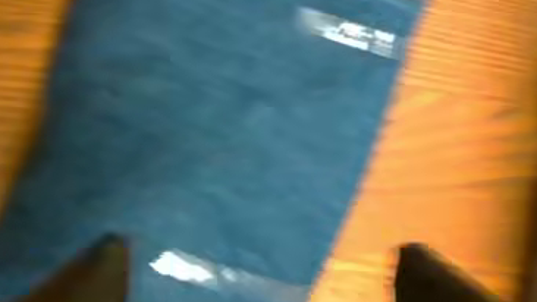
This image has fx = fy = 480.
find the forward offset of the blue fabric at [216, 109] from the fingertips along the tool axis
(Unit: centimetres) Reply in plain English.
Approximately 16.6 cm.

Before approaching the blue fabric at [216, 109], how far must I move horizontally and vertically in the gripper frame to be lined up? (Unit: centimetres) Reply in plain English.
To center the blue fabric at [216, 109] on the tool axis, the gripper moves 2.7 cm left and 5.6 cm down.

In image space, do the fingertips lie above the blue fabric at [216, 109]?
No.

